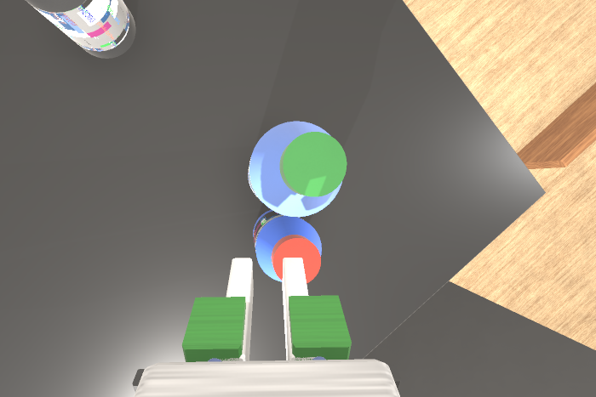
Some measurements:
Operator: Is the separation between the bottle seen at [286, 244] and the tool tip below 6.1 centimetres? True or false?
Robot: true
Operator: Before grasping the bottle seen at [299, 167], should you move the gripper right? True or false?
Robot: true
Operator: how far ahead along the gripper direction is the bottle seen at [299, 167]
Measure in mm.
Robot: 7 millimetres
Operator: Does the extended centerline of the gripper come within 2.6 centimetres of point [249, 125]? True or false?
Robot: false
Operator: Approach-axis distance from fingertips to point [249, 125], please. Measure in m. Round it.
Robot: 0.17 metres
